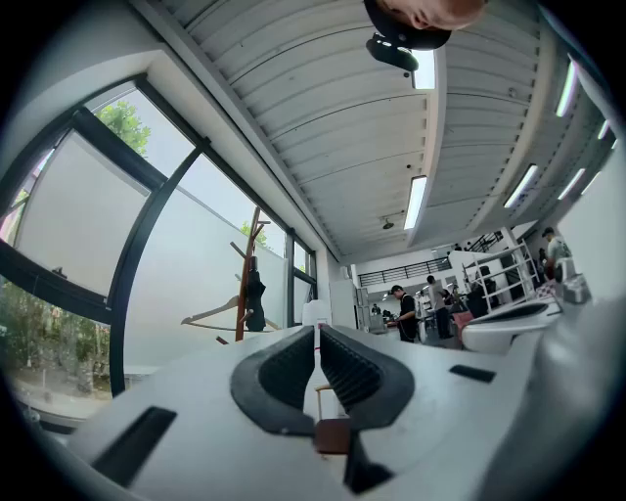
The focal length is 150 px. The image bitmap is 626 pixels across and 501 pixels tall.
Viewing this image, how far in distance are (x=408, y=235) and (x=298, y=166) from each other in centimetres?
285.6

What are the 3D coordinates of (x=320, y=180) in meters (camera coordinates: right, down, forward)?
(0.080, -0.982, 1.938)

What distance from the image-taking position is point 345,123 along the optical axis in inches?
49.51

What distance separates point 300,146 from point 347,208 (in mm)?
1305

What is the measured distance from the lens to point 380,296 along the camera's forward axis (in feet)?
20.156

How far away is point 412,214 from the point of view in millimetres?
2048

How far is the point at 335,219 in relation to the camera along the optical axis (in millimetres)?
2724

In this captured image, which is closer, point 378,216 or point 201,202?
point 201,202

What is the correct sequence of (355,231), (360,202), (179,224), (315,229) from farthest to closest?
(355,231) > (315,229) > (360,202) > (179,224)

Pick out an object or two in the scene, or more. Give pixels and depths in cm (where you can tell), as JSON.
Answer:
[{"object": "umbrella", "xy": [255, 299], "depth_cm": 55.4}, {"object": "stand", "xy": [243, 274]}]

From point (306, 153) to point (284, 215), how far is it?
926 millimetres

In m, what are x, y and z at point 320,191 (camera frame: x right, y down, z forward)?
(0.085, -0.892, 2.112)

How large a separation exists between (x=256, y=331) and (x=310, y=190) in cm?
200.5

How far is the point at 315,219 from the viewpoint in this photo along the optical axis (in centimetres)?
240.1

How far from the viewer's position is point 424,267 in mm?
5763

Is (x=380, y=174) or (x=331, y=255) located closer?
(x=380, y=174)

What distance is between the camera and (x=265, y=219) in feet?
6.366

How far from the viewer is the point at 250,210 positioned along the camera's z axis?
66.16 inches
